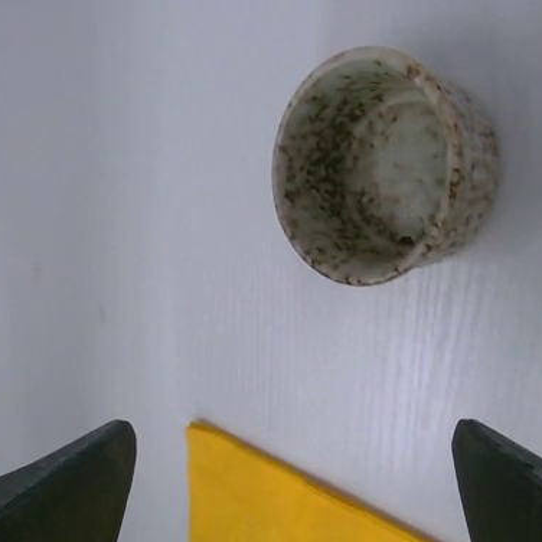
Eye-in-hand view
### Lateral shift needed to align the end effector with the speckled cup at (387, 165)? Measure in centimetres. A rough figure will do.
3 cm right

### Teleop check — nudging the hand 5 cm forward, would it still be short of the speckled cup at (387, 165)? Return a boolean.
True

